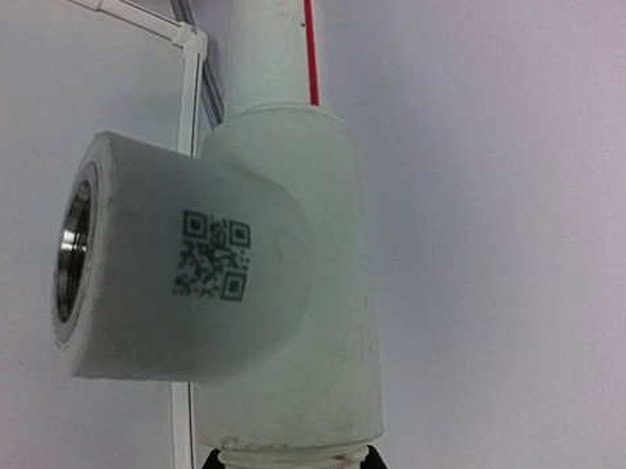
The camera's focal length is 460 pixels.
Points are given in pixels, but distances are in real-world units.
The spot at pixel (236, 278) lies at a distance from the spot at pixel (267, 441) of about 2.9 centimeters.
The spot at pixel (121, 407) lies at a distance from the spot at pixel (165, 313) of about 42.4 centimeters.
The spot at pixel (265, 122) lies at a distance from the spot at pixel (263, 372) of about 4.5 centimeters.
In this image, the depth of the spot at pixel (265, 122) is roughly 8.4 centimeters.
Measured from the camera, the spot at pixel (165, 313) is 5.9 centimeters away.
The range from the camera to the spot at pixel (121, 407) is 41.0 centimeters.
